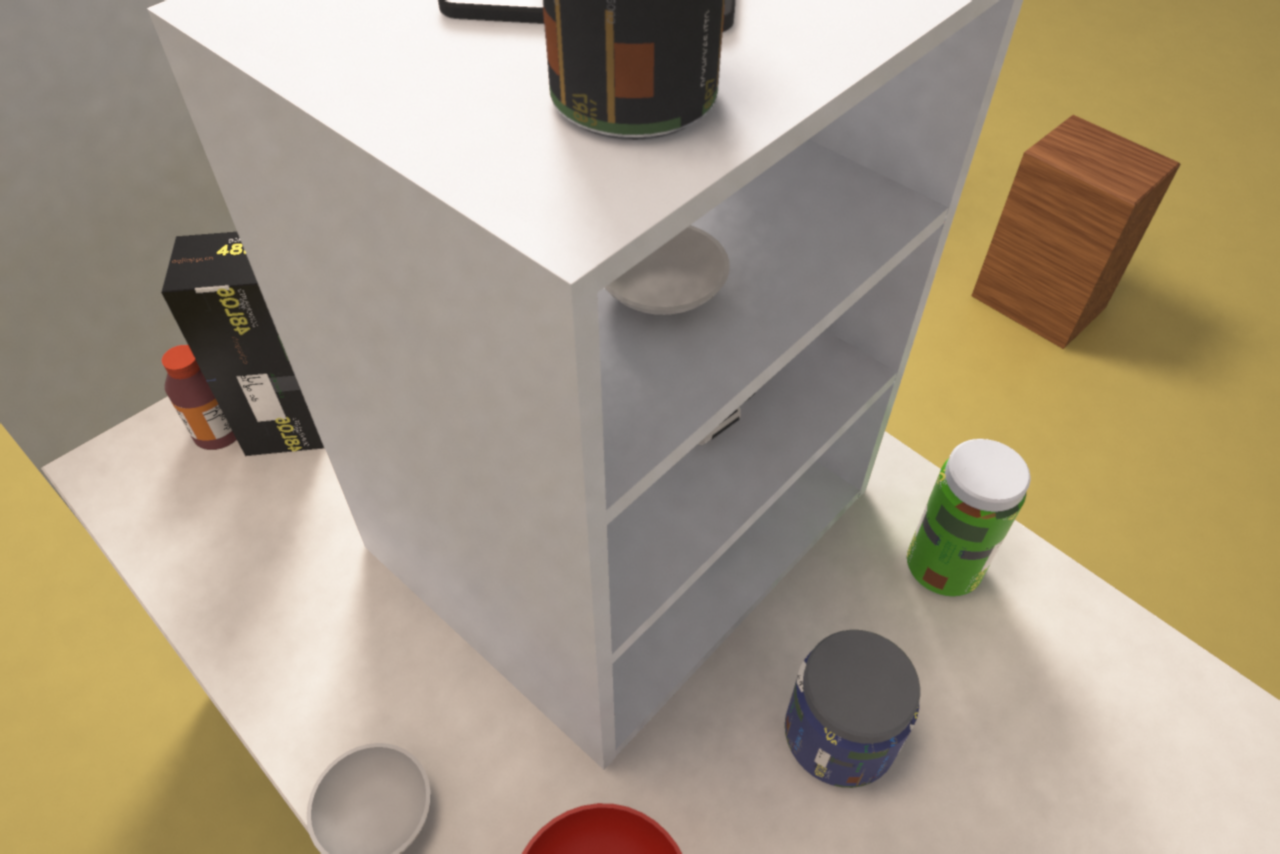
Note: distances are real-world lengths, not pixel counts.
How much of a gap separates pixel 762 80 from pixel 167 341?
103.8 centimetres

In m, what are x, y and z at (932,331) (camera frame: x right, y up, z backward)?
(0.707, 0.231, -2.326)

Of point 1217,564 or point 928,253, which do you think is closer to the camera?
point 928,253

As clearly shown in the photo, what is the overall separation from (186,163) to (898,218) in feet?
2.845

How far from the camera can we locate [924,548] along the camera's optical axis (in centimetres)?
79.6

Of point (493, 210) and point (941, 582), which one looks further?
point (941, 582)

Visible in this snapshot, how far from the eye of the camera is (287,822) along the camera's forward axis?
1594 mm

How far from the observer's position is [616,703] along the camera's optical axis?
2.453 ft

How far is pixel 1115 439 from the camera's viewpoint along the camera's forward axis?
6.946 feet

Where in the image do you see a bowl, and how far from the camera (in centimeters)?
(675, 275), 58.2 centimeters

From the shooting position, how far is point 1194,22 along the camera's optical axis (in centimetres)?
326.8

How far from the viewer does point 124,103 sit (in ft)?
3.371

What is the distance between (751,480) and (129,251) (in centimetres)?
84.4

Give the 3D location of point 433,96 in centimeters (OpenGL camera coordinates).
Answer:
(-9.1, 14.6, -42.5)

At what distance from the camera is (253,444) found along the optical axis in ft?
2.962

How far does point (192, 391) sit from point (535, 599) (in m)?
0.450

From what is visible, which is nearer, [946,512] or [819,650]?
[819,650]

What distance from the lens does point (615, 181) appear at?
0.387 m
